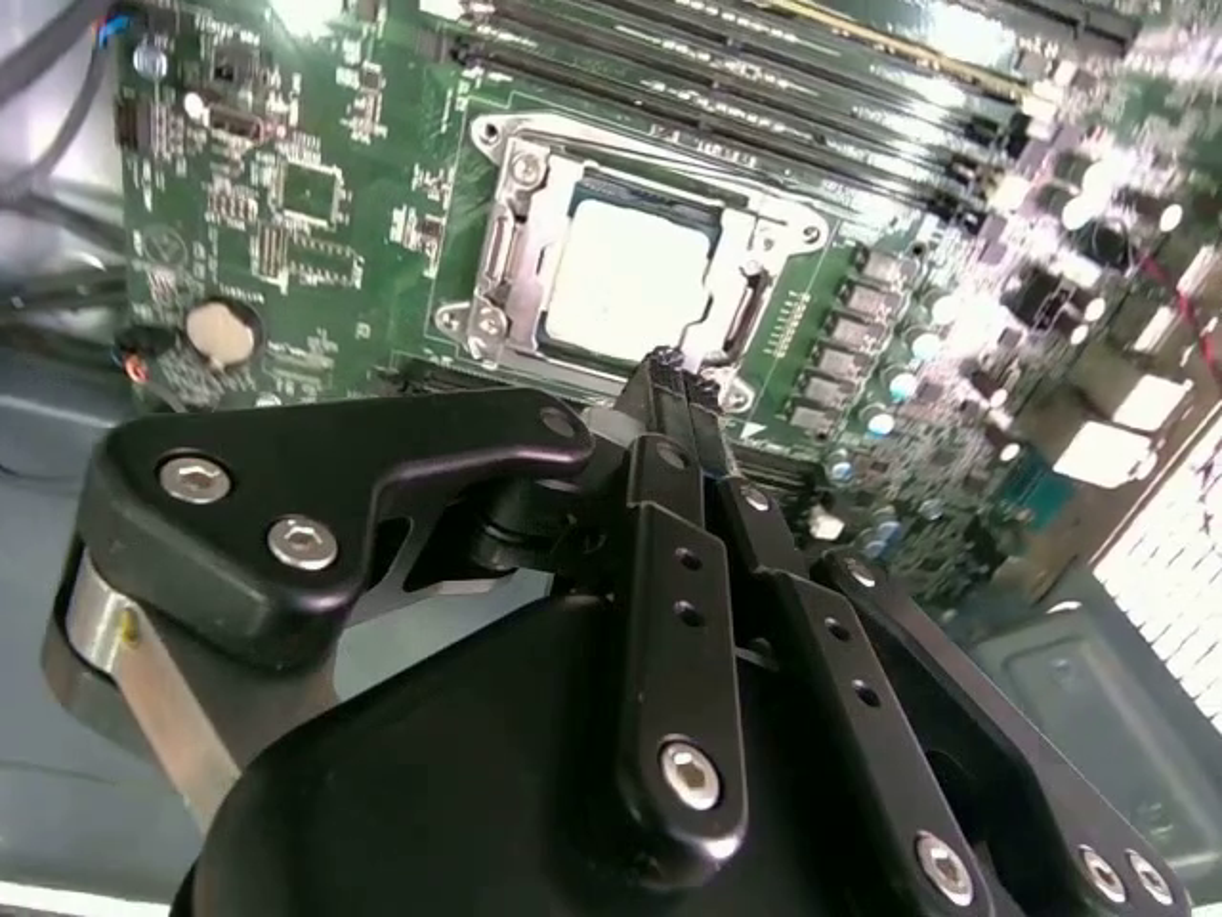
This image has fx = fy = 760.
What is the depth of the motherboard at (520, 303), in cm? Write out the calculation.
Actual size ≈ 30.8 cm
Edges: (134, 303), (1186, 303)
Apparent size = 1186 - 134 = 1052 px
Depth = focal length × actual size / apparent size = 760 × 30.8 / 1052 = 22.3 cm
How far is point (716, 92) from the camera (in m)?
0.194
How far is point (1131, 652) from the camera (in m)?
0.213
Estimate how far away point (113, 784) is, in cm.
15.4
